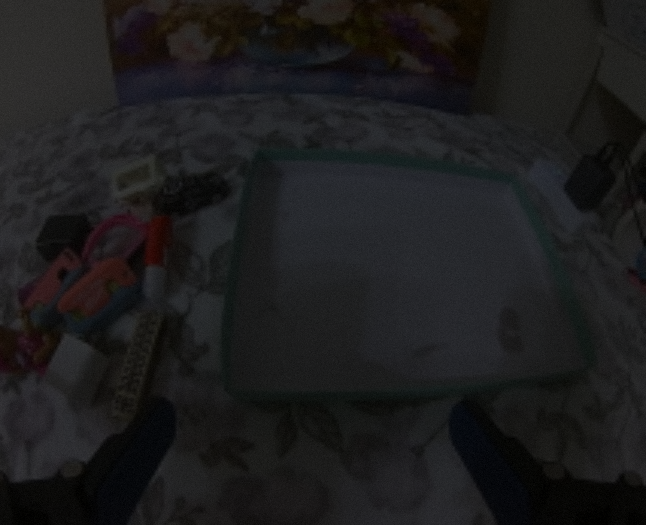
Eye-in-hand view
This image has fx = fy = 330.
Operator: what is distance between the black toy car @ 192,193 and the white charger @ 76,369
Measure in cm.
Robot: about 18.4 cm
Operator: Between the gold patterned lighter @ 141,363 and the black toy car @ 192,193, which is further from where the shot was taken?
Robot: the black toy car
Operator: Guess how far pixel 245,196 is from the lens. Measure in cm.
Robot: about 28.0 cm
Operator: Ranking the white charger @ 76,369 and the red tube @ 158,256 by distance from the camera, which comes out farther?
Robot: the red tube
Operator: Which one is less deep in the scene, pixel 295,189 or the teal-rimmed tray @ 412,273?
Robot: the teal-rimmed tray @ 412,273
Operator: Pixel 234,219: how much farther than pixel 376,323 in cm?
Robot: about 5.8 cm
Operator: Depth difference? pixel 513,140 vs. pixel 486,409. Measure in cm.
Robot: about 25.5 cm
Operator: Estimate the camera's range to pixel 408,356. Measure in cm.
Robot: about 22.5 cm
